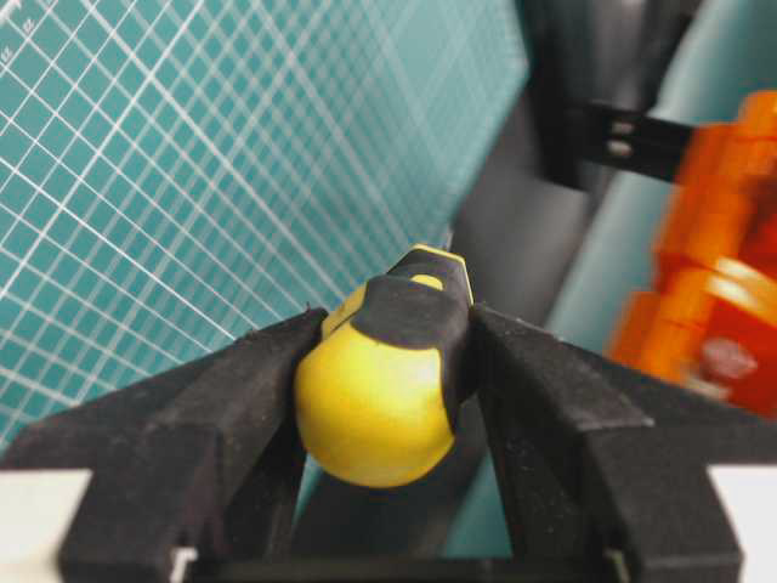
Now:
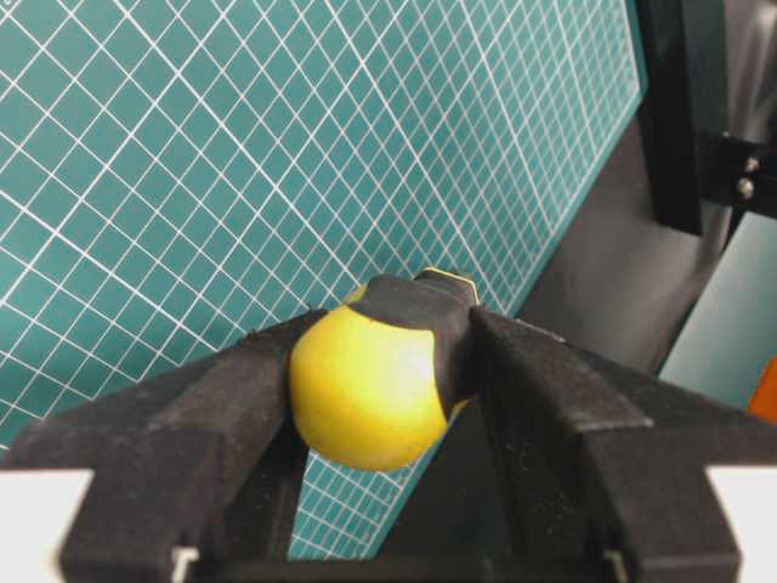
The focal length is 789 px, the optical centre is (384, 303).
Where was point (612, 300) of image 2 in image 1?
[509, 250]
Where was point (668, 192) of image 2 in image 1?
[552, 154]
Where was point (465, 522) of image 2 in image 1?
hidden
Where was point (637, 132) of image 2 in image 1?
[523, 104]
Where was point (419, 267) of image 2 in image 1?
[347, 224]
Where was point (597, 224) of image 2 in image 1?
[493, 183]
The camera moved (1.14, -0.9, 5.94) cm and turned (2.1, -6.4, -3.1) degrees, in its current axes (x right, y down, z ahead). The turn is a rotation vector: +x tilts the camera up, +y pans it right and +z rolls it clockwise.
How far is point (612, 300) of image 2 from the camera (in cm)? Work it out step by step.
Match in image 1: (509, 250)
Lens distortion: small
Corrected for the turn = (509, 250) rotated by (-2.1, 6.4, 3.1) degrees = (603, 287)
Disparity in y = 287 - 300 = -13 px
Pixels from centre = 287 - 303 = -16 px
Depth = (focal length * move down - pixels from centre * move ahead) / disparity = (789 * (-0.9) - (-16) * 5.94) / (-13) = (-710.1 - (-95.04)) / (-13) = -615.06 / (-13) = 47.3 cm
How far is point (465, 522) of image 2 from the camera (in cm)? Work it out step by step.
Match in image 1: hidden, so can't triangulate
Depth by eye: about 43.3 cm
